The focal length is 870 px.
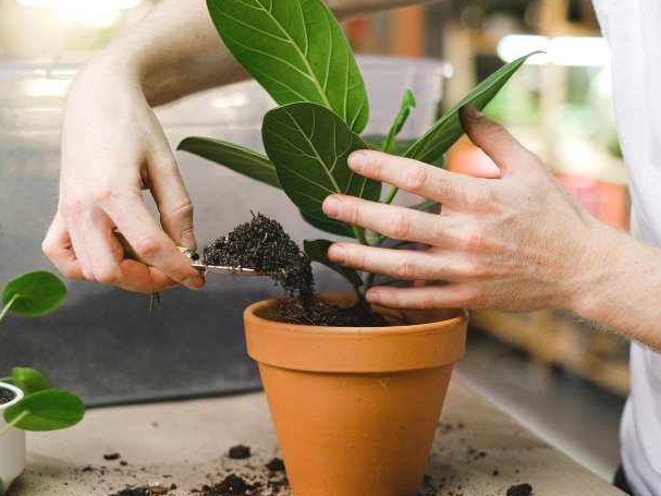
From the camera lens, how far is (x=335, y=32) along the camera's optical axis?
814mm

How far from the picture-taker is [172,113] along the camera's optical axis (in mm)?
1103

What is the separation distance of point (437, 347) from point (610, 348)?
2758mm

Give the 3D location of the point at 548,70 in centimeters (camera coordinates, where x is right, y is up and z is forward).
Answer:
(88, 72, 354)

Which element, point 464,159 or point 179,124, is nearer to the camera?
point 179,124

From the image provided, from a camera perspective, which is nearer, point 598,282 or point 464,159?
point 598,282

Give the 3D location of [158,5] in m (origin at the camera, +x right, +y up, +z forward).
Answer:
(-0.20, 0.28, 0.99)

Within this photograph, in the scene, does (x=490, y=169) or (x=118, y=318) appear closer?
(x=118, y=318)

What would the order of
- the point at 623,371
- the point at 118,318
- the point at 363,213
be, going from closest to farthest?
the point at 363,213 < the point at 118,318 < the point at 623,371

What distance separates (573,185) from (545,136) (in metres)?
0.35

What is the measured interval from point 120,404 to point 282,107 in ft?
1.87

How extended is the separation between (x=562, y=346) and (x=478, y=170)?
0.80 metres

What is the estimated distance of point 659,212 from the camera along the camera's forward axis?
0.92 metres

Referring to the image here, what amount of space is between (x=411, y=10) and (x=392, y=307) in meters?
2.88

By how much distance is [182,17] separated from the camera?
0.98 meters

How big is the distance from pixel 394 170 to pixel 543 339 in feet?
10.0

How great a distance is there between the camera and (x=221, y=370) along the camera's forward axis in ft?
3.86

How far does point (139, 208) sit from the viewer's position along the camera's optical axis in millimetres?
762

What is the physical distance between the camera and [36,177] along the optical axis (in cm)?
104

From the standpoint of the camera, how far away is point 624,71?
3.13 ft

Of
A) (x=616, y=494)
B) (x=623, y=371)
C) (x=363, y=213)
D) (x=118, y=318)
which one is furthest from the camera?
(x=623, y=371)

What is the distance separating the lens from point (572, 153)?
11.4ft

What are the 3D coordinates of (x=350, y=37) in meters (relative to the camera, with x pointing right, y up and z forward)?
(0.07, 0.80, 3.31)
